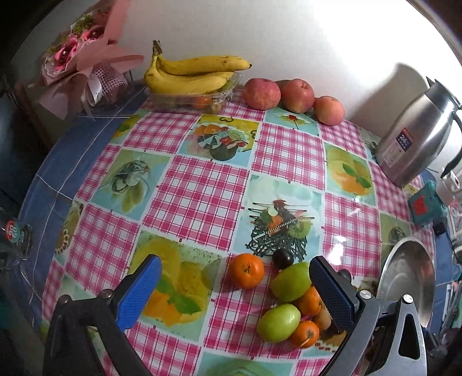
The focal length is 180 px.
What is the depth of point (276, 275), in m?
0.204
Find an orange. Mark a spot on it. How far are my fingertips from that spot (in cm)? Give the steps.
Where the fingertips would meet: pixel (233, 250), depth ≈ 13.1 cm
Orange: pixel (246, 270), depth ≈ 17.4 cm
Ahead = object depth − fingertip depth = 17.4 − 13.1 = 4.3 cm
Right of the fingertips ≈ 1.3 cm
Down from the fingertips ≈ 3.4 cm
Distance = √(ahead² + right² + down²) = √(4.3² + 1.3² + 3.4²) = 5.6 cm
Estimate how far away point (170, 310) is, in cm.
17.6
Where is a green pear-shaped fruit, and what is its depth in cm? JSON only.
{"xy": [276, 325], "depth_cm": 14.6}
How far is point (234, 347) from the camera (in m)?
0.160
